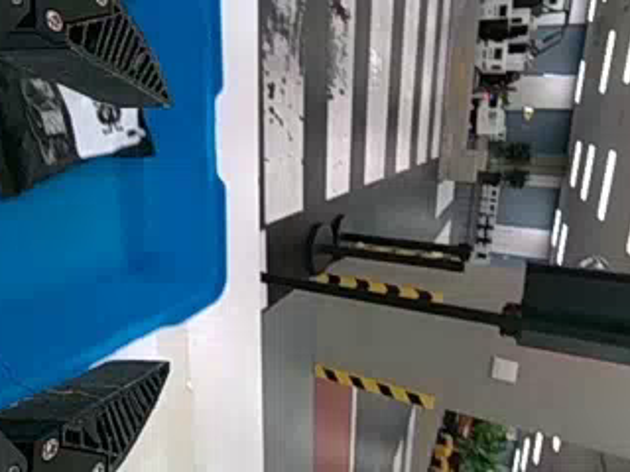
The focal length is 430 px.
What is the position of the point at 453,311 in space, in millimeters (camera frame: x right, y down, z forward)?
(520, 285, 1584)

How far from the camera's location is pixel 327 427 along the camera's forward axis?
330.4 centimetres

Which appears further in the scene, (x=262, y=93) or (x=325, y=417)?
(x=325, y=417)

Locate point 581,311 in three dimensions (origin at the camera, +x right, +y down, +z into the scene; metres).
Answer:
(0.928, 0.265, 1.451)

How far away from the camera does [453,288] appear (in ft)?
8.31

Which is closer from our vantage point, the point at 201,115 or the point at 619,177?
the point at 201,115

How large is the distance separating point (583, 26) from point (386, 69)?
8.22m

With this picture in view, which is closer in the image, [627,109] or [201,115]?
[201,115]

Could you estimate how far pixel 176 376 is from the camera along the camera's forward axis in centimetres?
49.5

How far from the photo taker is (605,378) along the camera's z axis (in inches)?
82.30

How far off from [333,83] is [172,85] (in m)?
2.36

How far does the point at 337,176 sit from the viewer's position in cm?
285.6

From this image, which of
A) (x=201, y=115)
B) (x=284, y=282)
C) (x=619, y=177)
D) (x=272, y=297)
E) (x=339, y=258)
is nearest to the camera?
(x=201, y=115)

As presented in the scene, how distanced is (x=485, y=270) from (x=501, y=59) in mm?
6765

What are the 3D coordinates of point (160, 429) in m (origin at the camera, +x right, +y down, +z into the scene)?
(-0.173, 0.218, 0.481)

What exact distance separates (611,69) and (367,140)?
21.305ft

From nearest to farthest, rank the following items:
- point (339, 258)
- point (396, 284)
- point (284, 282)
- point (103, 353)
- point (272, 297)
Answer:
point (103, 353), point (284, 282), point (272, 297), point (396, 284), point (339, 258)

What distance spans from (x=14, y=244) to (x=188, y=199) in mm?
144

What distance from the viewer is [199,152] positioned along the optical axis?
1.307ft

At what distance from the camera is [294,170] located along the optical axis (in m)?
2.29

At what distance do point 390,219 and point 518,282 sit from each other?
177.7cm

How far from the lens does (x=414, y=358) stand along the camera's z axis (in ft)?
8.29

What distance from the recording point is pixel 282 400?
2.53m
